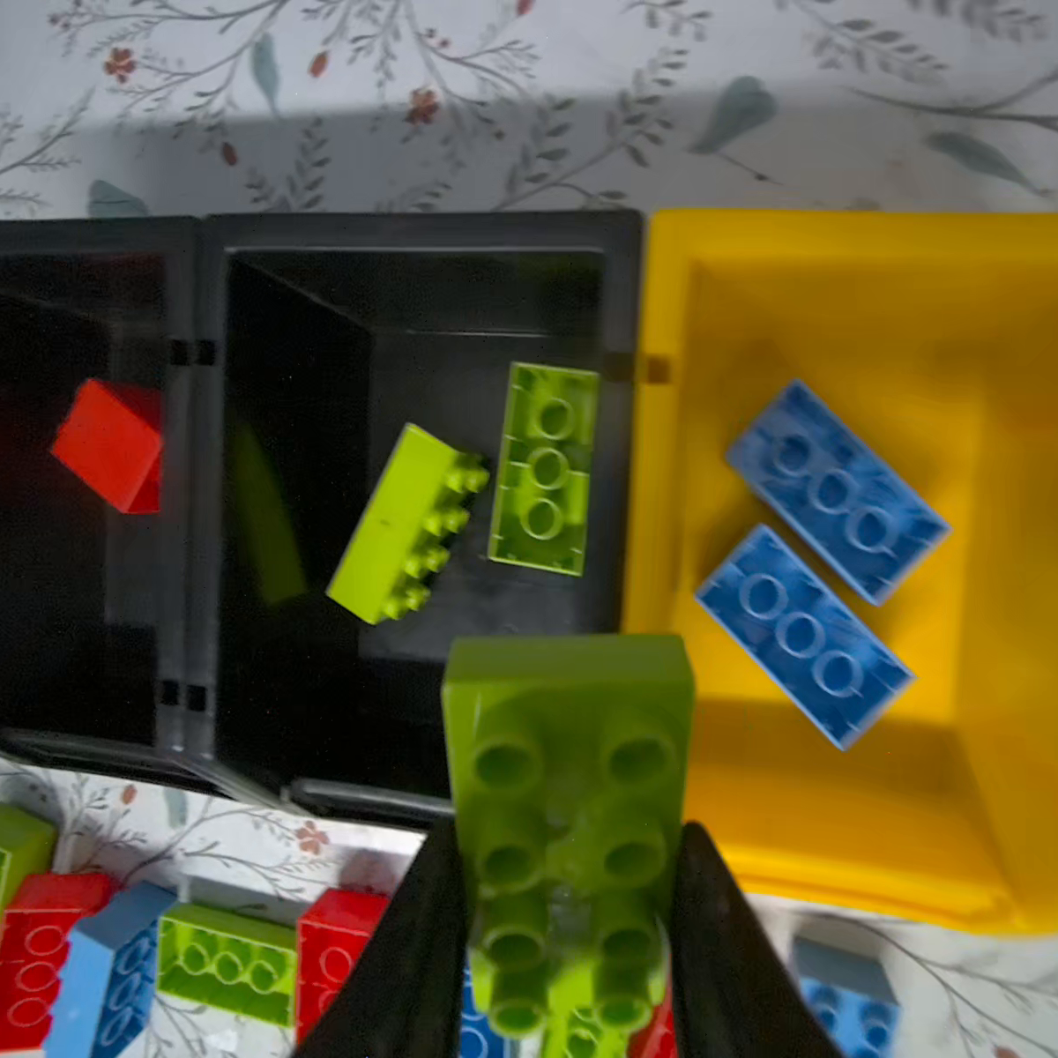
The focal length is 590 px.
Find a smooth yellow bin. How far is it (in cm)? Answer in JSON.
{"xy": [1011, 346], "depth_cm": 17.9}
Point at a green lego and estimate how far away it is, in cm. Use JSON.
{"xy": [541, 465], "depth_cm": 19.5}
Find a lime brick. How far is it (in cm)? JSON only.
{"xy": [564, 711], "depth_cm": 7.2}
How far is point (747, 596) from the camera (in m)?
0.19
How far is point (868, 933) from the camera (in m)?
0.21
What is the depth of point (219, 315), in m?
0.16
